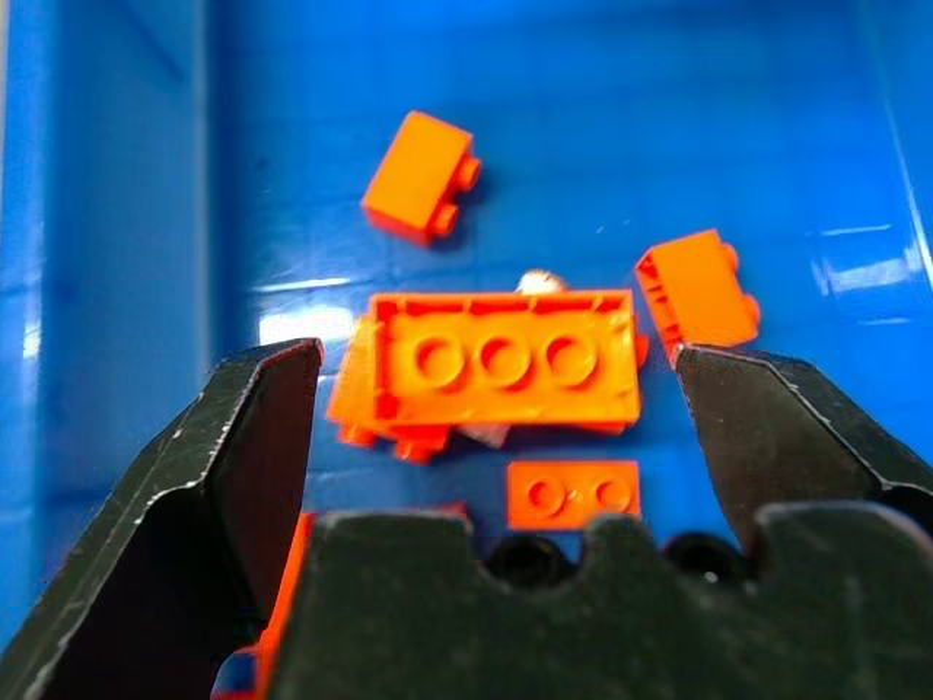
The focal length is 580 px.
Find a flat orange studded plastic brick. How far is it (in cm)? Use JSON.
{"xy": [503, 363], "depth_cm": 13.2}
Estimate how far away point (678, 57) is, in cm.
18.0
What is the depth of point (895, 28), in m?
0.166
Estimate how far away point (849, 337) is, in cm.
15.9
